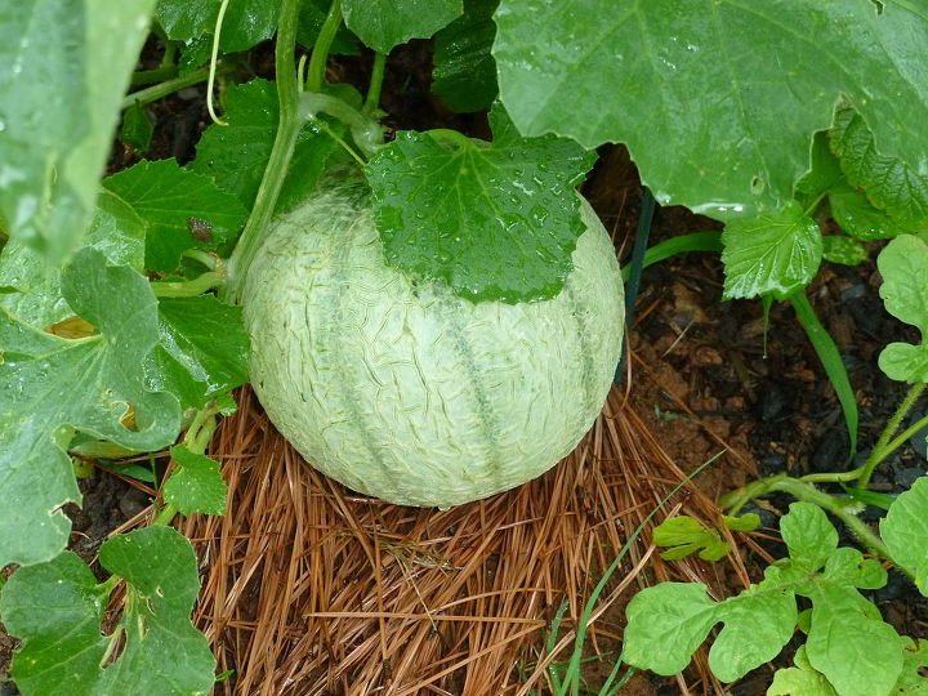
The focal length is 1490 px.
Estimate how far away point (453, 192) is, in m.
0.56
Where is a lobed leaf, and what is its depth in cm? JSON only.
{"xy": [480, 210], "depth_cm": 55.5}
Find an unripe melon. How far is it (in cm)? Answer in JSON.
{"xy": [423, 360], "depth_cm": 57.5}
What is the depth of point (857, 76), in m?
0.51
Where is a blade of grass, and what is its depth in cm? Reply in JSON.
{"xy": [609, 571], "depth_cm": 60.7}
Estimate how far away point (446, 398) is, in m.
0.58
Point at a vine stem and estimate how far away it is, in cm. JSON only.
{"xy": [812, 498], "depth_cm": 67.3}
